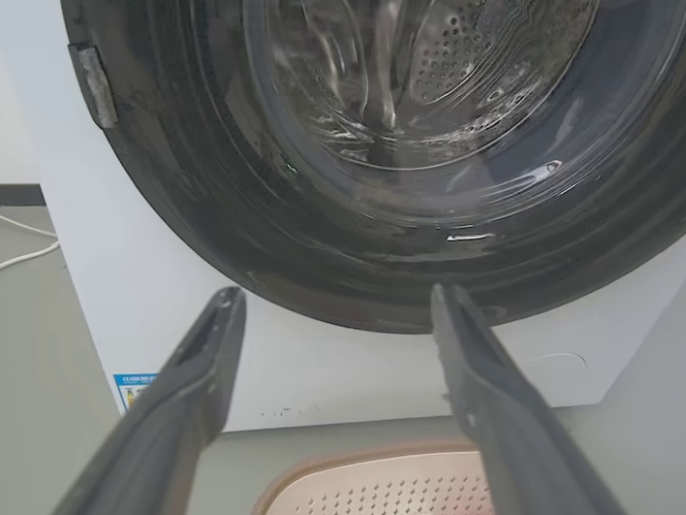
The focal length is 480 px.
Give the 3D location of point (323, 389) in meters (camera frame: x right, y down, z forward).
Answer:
(-0.022, 0.152, 0.544)

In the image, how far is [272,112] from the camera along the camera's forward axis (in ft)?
1.122

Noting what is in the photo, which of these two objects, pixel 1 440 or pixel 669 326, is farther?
pixel 669 326

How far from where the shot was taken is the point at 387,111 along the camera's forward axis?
39.4 cm

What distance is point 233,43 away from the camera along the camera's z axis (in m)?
0.304

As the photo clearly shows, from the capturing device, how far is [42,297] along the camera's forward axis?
803mm

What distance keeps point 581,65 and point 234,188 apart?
0.291 m

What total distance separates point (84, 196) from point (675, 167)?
45.7cm

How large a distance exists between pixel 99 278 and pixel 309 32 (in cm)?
26.7

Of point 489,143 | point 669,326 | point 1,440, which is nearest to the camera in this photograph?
point 489,143

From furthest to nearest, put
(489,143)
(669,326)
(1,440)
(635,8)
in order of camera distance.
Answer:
1. (669,326)
2. (1,440)
3. (489,143)
4. (635,8)

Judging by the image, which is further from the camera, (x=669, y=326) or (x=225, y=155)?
(x=669, y=326)

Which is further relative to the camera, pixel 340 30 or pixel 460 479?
pixel 460 479

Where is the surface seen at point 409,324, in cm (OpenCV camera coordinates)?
(6.0, 6.1, 42.9)

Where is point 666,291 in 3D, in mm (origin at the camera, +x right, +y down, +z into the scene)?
(359, 38, 515)

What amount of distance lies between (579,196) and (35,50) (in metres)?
0.407

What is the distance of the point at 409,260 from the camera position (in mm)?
408

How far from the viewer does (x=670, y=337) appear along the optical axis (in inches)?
30.20

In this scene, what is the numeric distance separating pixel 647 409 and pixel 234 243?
63.1 cm

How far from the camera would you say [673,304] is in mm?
834

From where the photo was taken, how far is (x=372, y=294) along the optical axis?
41.2 centimetres

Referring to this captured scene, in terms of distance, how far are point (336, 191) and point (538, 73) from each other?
193 mm

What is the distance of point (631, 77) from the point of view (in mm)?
357
